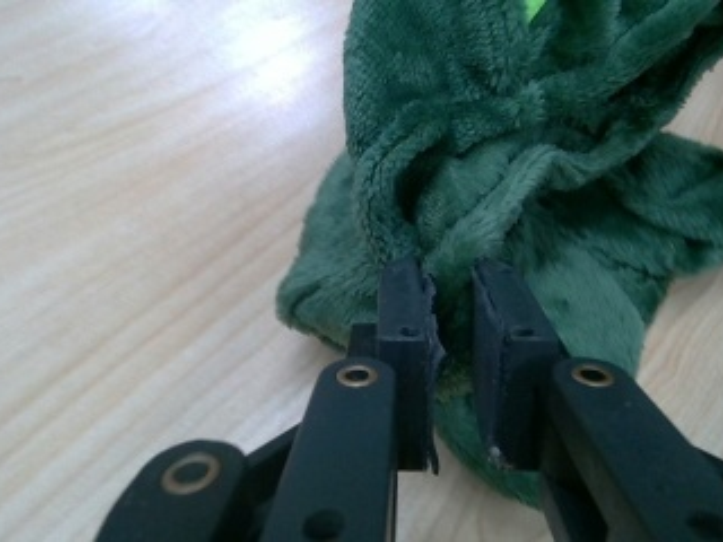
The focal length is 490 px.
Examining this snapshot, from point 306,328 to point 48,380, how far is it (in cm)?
9.4

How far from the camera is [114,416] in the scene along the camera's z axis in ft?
0.519

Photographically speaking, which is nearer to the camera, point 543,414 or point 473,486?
point 543,414

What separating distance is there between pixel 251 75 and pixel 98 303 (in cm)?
13.0

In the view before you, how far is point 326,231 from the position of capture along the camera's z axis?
0.412ft

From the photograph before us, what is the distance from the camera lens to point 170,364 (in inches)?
6.55

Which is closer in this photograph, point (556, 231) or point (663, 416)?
point (663, 416)

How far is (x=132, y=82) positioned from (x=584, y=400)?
250 millimetres

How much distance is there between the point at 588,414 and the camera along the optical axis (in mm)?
61

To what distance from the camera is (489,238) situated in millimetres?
96

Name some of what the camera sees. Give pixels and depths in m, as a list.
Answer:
- green cloth (547, 145): 0.111 m

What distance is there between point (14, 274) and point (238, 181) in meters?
0.087

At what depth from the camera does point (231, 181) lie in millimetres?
207

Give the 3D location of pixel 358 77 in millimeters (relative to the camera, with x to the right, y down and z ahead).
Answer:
(-1, -44, 112)

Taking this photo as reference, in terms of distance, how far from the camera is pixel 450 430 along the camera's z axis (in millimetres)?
121

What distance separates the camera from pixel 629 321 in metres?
0.132

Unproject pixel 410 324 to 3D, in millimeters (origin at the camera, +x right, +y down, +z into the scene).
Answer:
(8, 9, 80)
